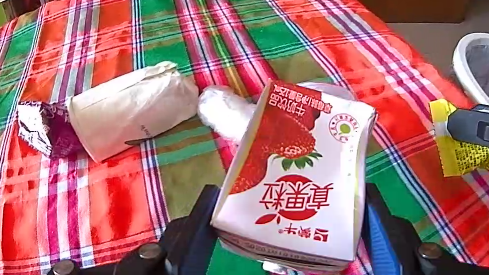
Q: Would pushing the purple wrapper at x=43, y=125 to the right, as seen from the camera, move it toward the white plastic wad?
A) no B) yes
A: B) yes
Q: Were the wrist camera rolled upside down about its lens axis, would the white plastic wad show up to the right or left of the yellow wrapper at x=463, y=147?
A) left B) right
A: B) right
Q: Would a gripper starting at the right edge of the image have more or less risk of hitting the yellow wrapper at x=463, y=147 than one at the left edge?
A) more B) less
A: A) more
